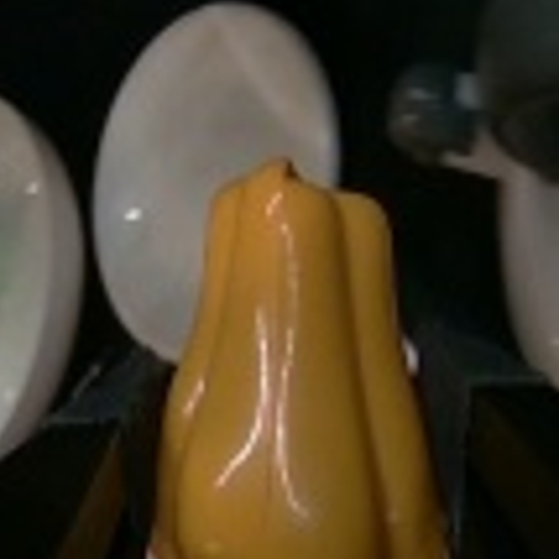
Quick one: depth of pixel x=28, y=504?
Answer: 9.2 centimetres
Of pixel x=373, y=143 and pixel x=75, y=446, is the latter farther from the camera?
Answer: nope
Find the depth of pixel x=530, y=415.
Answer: 10.7 centimetres
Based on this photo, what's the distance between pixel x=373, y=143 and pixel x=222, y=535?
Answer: 19.0 centimetres
